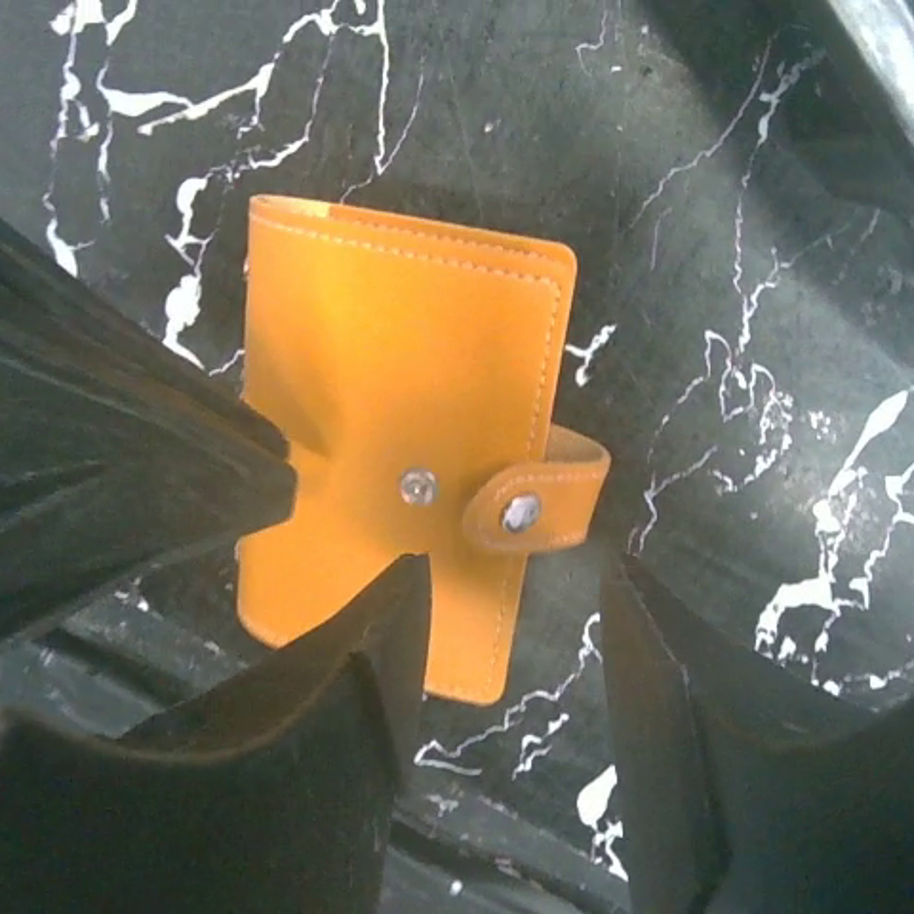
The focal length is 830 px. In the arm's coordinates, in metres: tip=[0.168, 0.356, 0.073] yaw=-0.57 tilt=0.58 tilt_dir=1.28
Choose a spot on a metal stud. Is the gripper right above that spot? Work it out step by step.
Metal stud: pixel (520, 515)
Spot straight below the gripper: (538, 514)
Error right in the picture: about -0.004 m
Error up in the picture: about 0.001 m
Picture right, in the arm's axes = (cos(yaw), sin(yaw)) = (cos(-0.57), sin(-0.57)) = (0.842, -0.540)
Picture up, in the arm's axes = (-sin(yaw), cos(yaw)) = (0.540, 0.842)
Move = error right * picture right + error up * picture up = -0.004 * (0.842, -0.540) + 0.001 * (0.540, 0.842) = (-0.003, 0.003) m
Target = tip + move = (0.168, 0.356) + (-0.003, 0.003) = (0.165, 0.359) m
Distance to move = sqrt((-0.003)^2 + 0.003^2) = 0.004 m
Lined up (within 0.02 m)? 0.004 < 0.02, so yes
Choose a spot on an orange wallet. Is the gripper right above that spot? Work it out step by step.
Orange wallet: pixel (408, 309)
Spot straight below the gripper: (538, 514)
Error right in the picture: about -0.027 m
Error up in the picture: about 0.043 m
Picture right, in the arm's axes = (cos(yaw), sin(yaw)) = (cos(-0.57), sin(-0.57)) = (0.842, -0.540)
Picture up, in the arm's axes = (-sin(yaw), cos(yaw)) = (0.540, 0.842)
Move = error right * picture right + error up * picture up = -0.027 * (0.842, -0.540) + 0.043 * (0.540, 0.842) = (0.000, 0.051) m
Target = tip + move = (0.168, 0.356) + (0.000, 0.051) = (0.168, 0.407) m
Distance to move = sqrt(0.000^2 + 0.051^2) = 0.051 m
Lined up (within 0.02 m)? 0.051 >= 0.02, so no
